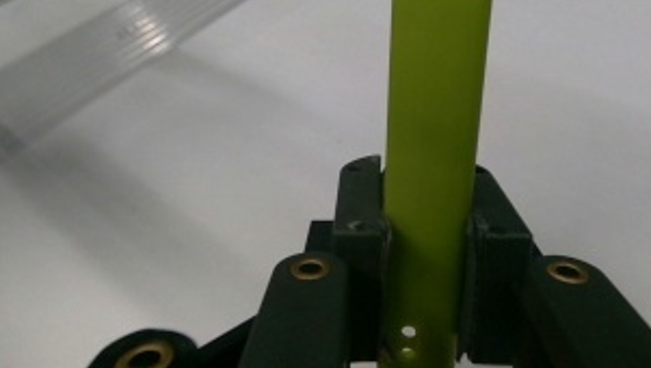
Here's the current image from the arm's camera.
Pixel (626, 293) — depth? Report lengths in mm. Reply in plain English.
The depth is 159 millimetres.

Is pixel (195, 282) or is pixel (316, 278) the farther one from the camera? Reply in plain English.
Pixel (195, 282) is more distant.

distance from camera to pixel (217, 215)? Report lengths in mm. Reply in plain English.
I'd estimate 221 millimetres.

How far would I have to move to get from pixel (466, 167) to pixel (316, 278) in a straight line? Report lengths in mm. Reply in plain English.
Roughly 30 millimetres.

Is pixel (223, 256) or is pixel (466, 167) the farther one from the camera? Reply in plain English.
I'd go with pixel (223, 256).

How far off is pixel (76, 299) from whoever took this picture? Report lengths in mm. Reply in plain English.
It's roughly 207 millimetres from the lens.

